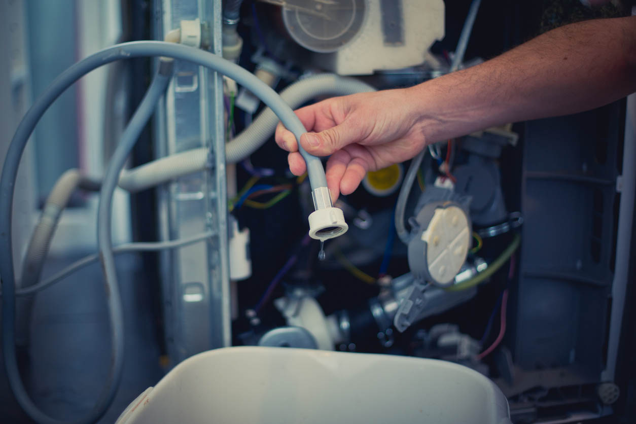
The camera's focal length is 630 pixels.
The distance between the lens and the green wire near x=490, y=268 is 69.3 centimeters.
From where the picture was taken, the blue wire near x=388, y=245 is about 76.8 centimeters away.
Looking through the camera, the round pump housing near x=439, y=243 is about 61.7 centimeters away.
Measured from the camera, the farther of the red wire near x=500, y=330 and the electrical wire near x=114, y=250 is the red wire.
